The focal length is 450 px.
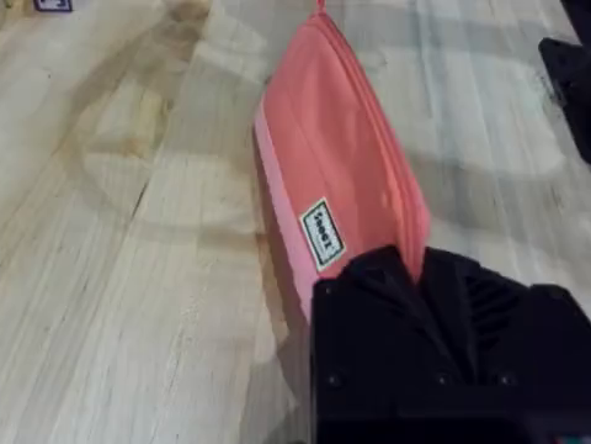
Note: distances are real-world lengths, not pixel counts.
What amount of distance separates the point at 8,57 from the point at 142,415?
0.982 ft

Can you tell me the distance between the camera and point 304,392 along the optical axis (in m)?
0.256

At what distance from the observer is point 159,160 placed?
329 millimetres

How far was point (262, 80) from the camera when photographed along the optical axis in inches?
15.86

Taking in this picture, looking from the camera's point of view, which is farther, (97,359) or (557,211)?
(557,211)

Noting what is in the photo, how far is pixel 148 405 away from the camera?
0.236 meters

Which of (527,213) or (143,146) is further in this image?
(527,213)

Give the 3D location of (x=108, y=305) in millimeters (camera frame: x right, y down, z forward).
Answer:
(-108, 48, 262)

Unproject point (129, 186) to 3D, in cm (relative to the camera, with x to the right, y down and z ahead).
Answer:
(-11.4, -2.4, 31.1)

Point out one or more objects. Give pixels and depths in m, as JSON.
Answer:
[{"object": "small white label", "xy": [324, 236], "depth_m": 0.221}, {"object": "pink bag", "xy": [337, 160], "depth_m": 0.224}]

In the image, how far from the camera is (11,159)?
0.305 metres

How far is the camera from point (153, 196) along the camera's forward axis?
1.017 ft

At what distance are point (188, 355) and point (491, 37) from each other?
502 millimetres

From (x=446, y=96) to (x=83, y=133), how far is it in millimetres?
333

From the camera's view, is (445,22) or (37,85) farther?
(445,22)

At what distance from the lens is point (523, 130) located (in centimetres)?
44.1

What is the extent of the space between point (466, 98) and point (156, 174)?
315mm

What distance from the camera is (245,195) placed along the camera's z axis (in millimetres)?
327
